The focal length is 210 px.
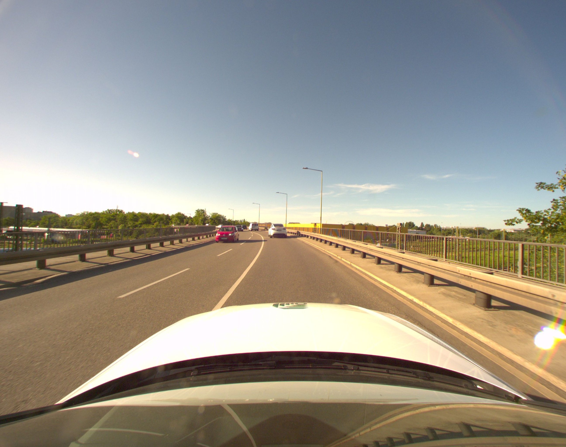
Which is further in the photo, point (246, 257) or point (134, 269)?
point (246, 257)

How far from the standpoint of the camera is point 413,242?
981 centimetres

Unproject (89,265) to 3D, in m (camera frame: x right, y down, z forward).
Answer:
(-7.17, 1.56, 7.68)

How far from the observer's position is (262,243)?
1636 centimetres

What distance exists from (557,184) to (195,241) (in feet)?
70.5

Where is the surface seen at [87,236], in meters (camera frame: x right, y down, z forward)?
(-10.78, 0.78, 11.42)

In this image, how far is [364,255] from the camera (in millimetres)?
8956

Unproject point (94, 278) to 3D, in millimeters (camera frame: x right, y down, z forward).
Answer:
(-5474, 1593, 6037)

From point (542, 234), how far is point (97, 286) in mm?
15838

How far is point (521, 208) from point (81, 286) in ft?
50.7

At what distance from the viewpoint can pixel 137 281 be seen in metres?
5.71

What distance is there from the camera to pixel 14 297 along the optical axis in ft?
14.9

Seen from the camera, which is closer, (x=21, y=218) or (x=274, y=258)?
(x=274, y=258)

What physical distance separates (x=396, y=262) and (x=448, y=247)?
3.11 metres

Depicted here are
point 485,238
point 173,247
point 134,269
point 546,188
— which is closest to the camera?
point 485,238

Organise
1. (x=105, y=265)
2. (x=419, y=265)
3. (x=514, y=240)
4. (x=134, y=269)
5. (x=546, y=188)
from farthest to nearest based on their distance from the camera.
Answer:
(x=546, y=188) > (x=105, y=265) > (x=134, y=269) > (x=514, y=240) > (x=419, y=265)

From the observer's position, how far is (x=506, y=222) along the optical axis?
9.19 m

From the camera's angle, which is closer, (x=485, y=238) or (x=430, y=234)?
(x=485, y=238)

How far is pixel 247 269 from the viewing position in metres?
6.94

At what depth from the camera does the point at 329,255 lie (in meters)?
9.91

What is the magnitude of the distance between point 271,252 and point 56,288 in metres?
7.62

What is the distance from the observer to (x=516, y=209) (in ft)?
28.8

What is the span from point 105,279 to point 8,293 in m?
1.71
